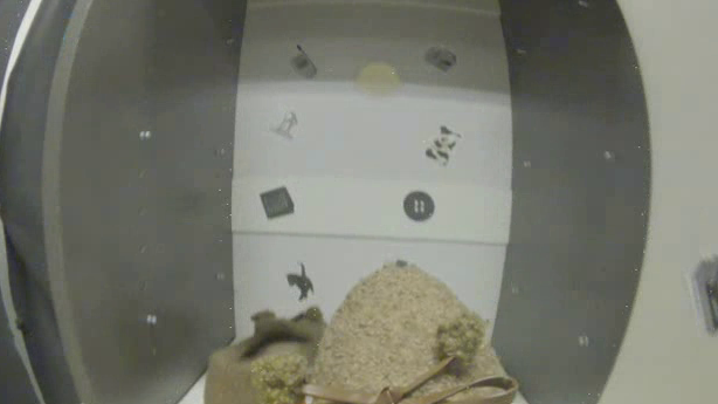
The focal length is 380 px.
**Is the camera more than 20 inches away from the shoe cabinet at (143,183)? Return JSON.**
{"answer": false}

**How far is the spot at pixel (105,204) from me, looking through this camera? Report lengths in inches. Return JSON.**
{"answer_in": 8.8}

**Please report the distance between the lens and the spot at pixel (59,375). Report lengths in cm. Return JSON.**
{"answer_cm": 64.2}

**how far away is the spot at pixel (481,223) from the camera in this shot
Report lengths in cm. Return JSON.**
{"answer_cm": 46.2}

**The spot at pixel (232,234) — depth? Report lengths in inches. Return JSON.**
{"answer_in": 18.5}

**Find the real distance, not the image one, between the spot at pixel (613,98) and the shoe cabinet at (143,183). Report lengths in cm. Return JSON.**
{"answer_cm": 37.7}

